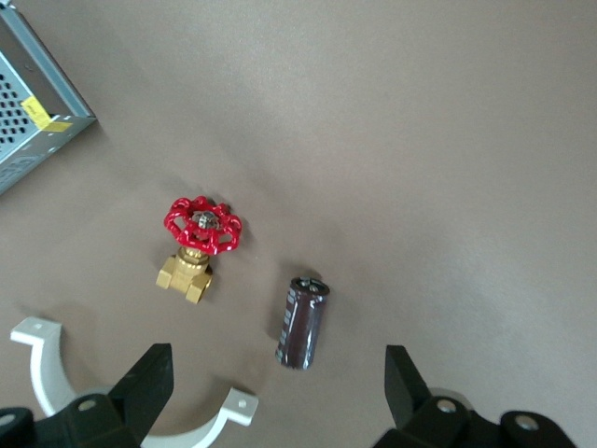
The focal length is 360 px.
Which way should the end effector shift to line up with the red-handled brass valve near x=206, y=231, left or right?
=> left
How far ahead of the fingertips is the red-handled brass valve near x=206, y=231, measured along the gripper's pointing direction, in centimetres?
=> 7.2 centimetres
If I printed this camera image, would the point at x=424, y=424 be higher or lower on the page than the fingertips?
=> lower
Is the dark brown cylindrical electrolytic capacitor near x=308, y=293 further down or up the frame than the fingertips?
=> up
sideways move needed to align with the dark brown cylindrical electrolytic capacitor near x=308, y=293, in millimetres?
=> right by 15 millimetres
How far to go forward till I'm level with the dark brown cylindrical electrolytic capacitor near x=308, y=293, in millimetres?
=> 91 millimetres
